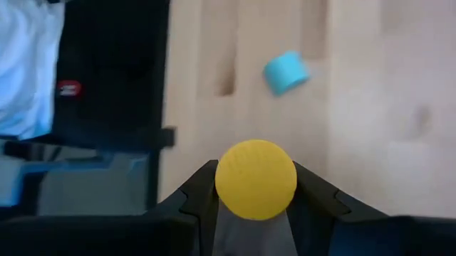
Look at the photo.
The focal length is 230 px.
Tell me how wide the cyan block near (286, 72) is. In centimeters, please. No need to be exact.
Roughly 4 centimeters.

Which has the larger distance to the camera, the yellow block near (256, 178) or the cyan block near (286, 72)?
My answer is the cyan block.

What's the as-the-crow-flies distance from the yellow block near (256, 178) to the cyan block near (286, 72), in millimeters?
Best guess: 156 millimeters.

